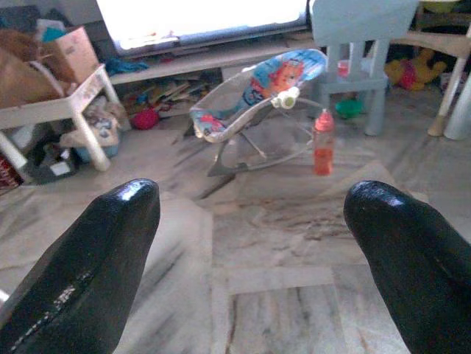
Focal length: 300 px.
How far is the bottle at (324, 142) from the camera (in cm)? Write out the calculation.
True size ≈ 7.7 cm
Edges: (313, 142), (333, 142)
Apparent size = 333 - 313 = 20 px
Distance from the camera = focal length · true size / apparent size = 300 · 7.7 / 20 = 115.5 cm
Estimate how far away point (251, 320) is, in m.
0.84
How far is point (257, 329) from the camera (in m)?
0.82
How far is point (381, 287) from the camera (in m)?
0.08
